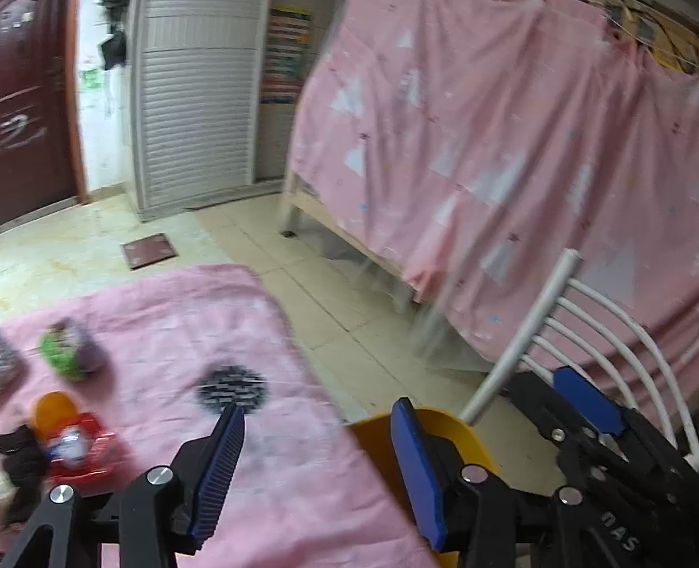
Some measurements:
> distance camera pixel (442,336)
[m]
Approximately 1.249 m.
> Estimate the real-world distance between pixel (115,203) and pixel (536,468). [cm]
It's about 282.6 cm.
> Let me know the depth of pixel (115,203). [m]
It's 1.947 m away.
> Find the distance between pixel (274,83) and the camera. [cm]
About 191.5 cm from the camera.
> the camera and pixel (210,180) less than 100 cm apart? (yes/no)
No.
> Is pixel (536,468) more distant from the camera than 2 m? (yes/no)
No.
